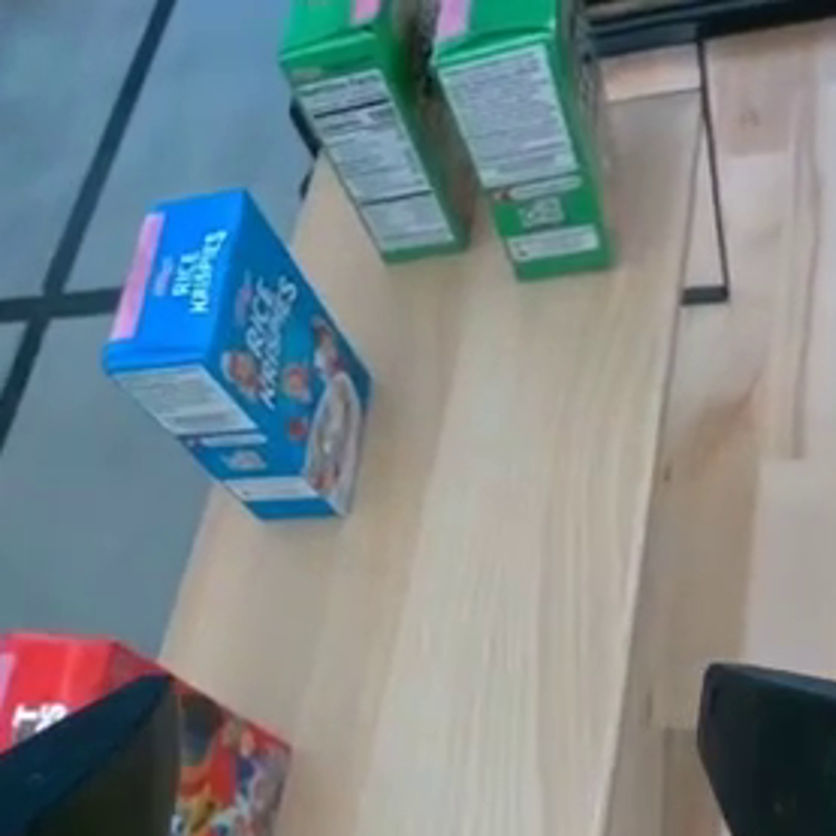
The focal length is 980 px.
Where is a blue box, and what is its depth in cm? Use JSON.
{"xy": [227, 354], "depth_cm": 33.2}
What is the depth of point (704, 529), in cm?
50.9
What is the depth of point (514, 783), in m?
0.34
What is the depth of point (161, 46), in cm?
251.5
